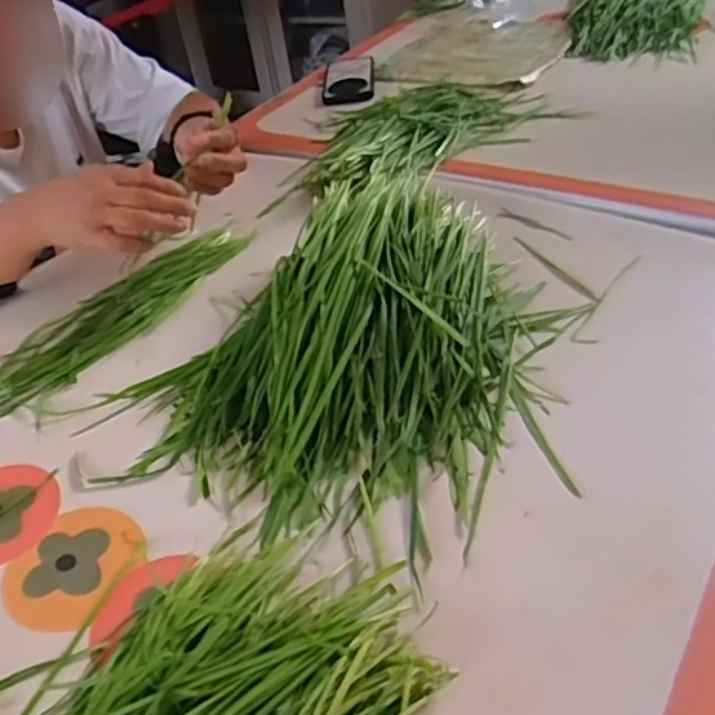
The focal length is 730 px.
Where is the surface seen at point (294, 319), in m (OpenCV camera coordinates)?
(-0.051, -0.031, 0.594)

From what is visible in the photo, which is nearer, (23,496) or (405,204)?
(23,496)

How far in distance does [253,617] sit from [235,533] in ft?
0.27

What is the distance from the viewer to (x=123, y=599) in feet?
1.55

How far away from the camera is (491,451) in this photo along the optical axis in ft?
1.76

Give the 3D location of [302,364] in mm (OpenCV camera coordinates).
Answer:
(-43, 6, 570)

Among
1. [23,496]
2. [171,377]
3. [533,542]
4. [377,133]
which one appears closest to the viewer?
[533,542]

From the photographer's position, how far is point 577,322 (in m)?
0.62

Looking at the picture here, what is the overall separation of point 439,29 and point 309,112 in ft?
1.17

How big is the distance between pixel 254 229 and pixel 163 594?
1.530ft

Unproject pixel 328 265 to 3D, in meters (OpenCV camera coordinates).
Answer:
(-0.025, -0.078, 0.616)

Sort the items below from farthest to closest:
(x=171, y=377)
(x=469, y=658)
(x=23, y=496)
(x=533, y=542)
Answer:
(x=171, y=377)
(x=23, y=496)
(x=533, y=542)
(x=469, y=658)

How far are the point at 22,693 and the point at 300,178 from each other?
62.9 cm

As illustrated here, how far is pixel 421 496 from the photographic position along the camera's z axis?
0.51 m

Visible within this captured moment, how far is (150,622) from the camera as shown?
16.93 inches

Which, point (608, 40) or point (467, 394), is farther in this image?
point (608, 40)

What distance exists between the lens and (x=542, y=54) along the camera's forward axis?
1.12 meters

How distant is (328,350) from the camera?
0.57 m

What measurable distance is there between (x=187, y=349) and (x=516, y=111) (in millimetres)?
579

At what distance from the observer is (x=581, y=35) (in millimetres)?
1116

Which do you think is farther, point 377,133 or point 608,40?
point 608,40

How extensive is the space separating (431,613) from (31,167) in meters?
0.85

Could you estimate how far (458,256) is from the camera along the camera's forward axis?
65.8 cm
